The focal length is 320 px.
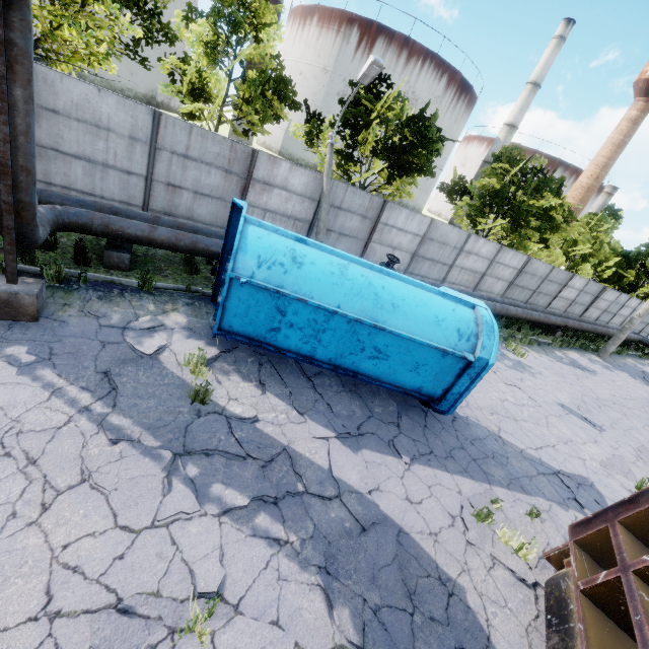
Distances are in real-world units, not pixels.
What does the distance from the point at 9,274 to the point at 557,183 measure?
79.8 ft

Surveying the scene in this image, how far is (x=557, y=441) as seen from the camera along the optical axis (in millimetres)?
9234

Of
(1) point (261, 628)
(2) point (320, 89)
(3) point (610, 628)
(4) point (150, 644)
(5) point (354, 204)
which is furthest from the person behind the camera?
(2) point (320, 89)

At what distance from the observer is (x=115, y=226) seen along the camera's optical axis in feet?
25.7

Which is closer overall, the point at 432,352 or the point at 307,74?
the point at 432,352

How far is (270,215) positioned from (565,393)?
1337 cm

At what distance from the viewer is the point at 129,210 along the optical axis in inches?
342

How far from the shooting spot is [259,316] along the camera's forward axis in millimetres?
6398

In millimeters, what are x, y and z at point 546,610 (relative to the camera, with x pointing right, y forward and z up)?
(3113, 4559, -4024)

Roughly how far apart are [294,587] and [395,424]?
3.97 meters

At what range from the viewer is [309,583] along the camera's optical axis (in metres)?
3.95

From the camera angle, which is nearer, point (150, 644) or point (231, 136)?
point (150, 644)

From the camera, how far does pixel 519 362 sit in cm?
1395

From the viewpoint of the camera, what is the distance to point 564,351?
60.8ft

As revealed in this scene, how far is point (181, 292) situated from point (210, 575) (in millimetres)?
6674

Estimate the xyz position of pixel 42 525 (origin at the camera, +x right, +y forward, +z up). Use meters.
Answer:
(-3.03, 3.48, -2.16)

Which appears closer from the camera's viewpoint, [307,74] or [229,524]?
[229,524]

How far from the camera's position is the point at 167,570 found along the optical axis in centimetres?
355

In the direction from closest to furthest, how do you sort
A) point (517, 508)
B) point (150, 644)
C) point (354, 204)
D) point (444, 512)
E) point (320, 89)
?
point (150, 644) < point (444, 512) < point (517, 508) < point (354, 204) < point (320, 89)

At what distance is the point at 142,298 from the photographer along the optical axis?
7719mm

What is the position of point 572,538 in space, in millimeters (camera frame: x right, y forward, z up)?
(3710, 4855, -3209)

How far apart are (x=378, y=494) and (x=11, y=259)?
23.8 feet

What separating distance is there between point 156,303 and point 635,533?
948 centimetres
